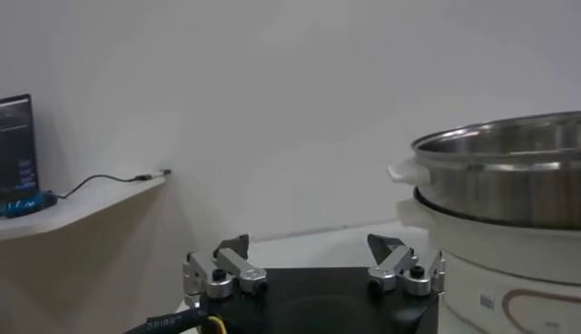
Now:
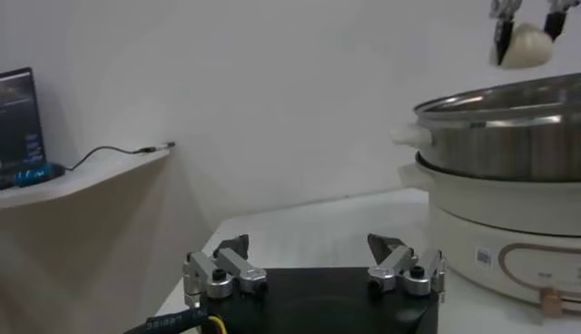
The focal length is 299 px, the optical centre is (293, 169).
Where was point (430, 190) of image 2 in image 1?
[430, 228]
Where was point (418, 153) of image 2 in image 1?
[417, 189]
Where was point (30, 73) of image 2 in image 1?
[28, 100]
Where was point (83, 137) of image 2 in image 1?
[78, 163]
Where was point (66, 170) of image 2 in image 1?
[59, 198]
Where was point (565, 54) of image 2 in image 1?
[556, 88]
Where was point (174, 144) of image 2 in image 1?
[170, 172]
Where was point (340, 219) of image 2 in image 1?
[338, 251]
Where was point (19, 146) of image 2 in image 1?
[12, 172]
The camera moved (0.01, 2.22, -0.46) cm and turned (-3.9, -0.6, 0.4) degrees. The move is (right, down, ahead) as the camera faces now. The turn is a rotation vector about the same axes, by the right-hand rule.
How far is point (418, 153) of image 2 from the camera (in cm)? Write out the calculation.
Match in image 1: (417, 189)
Lens distortion: small
Without the rotation = (417, 189) rotated by (3.9, 0.6, -0.4) degrees = (420, 168)
Shift in y = 168 - 153 = 15 px
Pixels from centre = 168 - 169 = -1 px
Depth = (focal length * move down - pixels from centre * move ahead) / shift = (299 * 2.22 - (-1) * (-0.46)) / 15 = (663.78 - 0.46) / 15 = 663.32 / 15 = 44.2 cm
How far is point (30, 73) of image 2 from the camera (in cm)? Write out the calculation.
Match in image 1: (28, 100)
Lens distortion: small
Without the rotation = (28, 100) rotated by (3.9, 0.6, -0.4) degrees = (28, 81)
Shift in y = 81 - 73 = 8 px, too small to triangulate
Estimated depth ~ 76.7 cm
